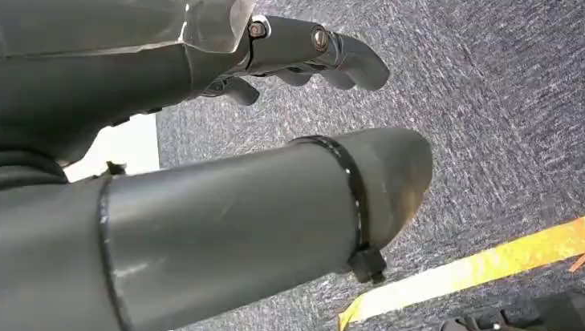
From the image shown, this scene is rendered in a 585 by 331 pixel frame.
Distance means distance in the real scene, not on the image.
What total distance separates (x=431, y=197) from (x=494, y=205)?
0.343 ft

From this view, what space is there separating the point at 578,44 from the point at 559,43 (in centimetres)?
2.3

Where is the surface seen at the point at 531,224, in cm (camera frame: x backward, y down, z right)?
(-51.5, 8.8, 36.0)

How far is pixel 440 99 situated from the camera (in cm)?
64.9

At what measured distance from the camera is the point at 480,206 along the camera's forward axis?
1.870 ft

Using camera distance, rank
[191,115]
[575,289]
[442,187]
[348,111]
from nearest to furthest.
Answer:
[575,289]
[442,187]
[348,111]
[191,115]

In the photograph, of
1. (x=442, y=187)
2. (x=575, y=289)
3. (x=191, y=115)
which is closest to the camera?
(x=575, y=289)

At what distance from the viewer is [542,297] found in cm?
48.3

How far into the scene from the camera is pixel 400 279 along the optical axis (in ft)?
2.104

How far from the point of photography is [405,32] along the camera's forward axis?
2.378 ft

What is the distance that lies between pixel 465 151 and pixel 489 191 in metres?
0.080

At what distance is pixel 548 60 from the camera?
21.19 inches

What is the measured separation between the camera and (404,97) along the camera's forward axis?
70.1 centimetres

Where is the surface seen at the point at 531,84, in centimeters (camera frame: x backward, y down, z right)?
(-54.8, -12.9, 38.2)

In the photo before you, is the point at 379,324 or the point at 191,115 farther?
the point at 191,115

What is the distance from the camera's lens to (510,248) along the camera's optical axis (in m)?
0.528

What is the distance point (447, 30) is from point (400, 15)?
4.72 inches

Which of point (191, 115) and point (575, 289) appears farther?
point (191, 115)

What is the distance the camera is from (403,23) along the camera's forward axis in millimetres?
733

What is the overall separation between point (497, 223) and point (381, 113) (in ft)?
1.008

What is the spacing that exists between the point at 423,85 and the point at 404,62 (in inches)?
2.86

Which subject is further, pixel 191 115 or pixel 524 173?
pixel 191 115

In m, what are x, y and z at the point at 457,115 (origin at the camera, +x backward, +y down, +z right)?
(-0.620, -0.089, 0.296)
